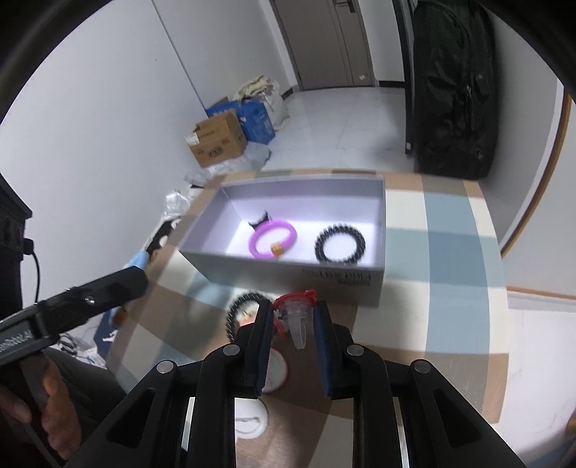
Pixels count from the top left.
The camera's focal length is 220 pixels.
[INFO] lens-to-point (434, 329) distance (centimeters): 15
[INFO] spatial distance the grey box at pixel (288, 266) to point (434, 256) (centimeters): 14
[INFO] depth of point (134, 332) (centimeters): 22
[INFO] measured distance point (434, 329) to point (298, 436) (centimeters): 14
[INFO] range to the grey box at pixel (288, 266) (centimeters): 16
